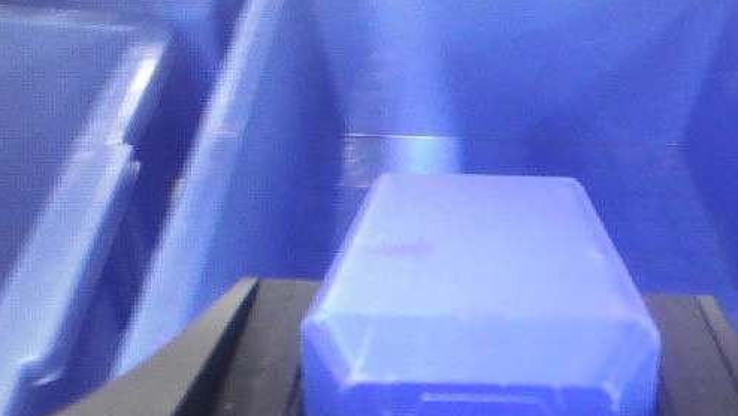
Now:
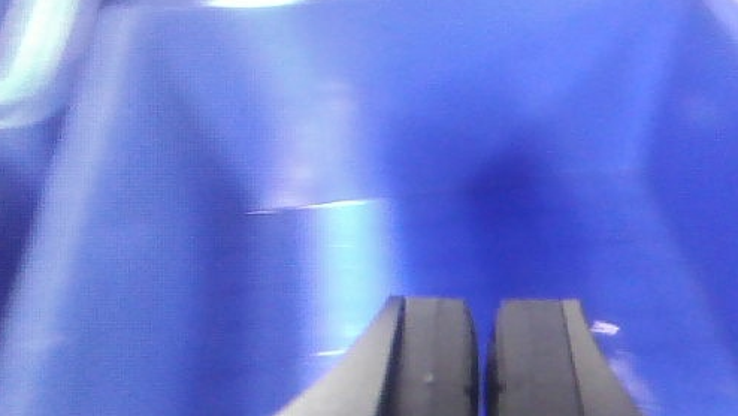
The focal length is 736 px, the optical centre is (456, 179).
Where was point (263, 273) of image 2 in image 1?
[346, 179]
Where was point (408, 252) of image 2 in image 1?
hidden
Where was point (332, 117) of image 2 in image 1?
[424, 56]
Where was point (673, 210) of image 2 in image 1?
[704, 177]
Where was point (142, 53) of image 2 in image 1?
out of view
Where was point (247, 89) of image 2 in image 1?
[359, 19]
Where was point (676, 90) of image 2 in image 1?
[720, 71]
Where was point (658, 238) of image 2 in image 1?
[688, 201]
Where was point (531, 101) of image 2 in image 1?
[593, 67]
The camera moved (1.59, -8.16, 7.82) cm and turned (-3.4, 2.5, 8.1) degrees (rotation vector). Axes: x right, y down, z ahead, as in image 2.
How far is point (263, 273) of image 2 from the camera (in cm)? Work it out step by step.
In image 1: (346, 179)
Lens distortion: small
Corrected for the turn = (346, 179) rotated by (3.4, -2.5, -8.1) degrees = (311, 153)
Parallax in y = 153 − 273 = -120 px
Pixels from centre = 153 − 179 = -26 px
Depth = (focal length × move down − pixels from centre × move ahead) ÷ parallax = (736 × (-8.16) − (-26) × 7.82) ÷ (-120) = (-6005.76 − (-203.32)) ÷ (-120) = -5802.44 ÷ (-120) = 48.4 cm
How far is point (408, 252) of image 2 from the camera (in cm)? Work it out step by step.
In image 1: hidden, so can't triangulate
Depth ≈ 50.2 cm
